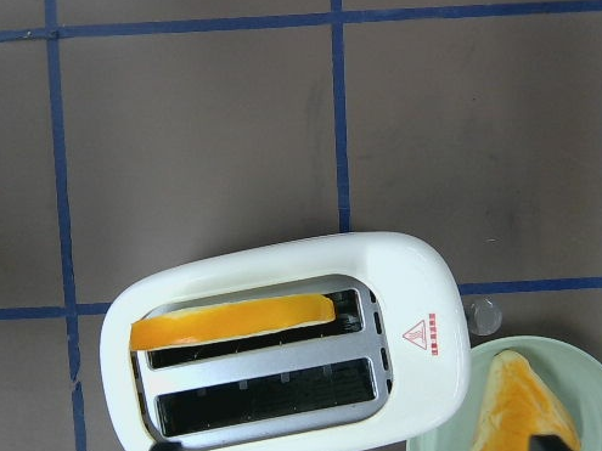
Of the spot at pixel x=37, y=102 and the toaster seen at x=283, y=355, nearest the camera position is the toaster seen at x=283, y=355.
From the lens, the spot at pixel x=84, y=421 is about 0.502 m away.
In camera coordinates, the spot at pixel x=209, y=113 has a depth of 0.488 m.
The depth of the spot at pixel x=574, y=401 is 0.488 m.
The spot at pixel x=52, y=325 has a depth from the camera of 0.499 m.
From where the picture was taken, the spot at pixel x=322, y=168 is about 0.488 m away.
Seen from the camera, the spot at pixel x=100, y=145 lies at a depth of 0.490 m.
